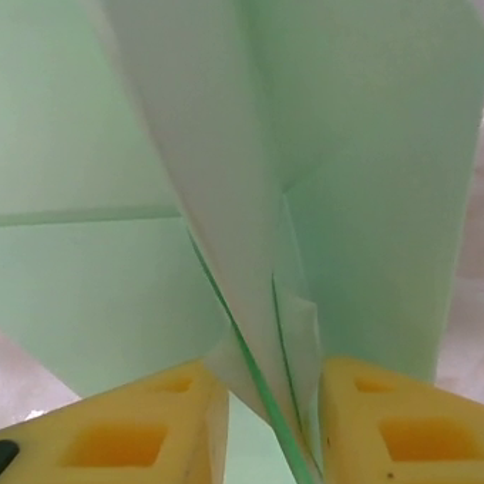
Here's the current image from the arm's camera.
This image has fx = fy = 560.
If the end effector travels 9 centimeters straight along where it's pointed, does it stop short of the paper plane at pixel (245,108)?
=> No.
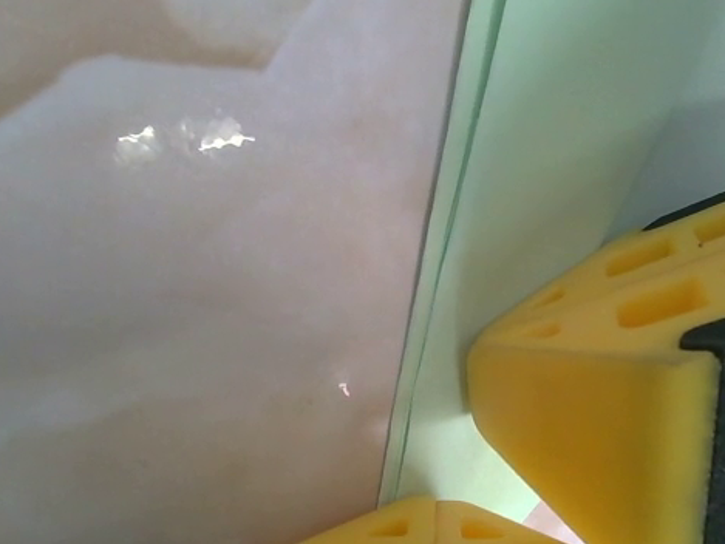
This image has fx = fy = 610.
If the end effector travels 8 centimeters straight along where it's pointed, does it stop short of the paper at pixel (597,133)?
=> No.
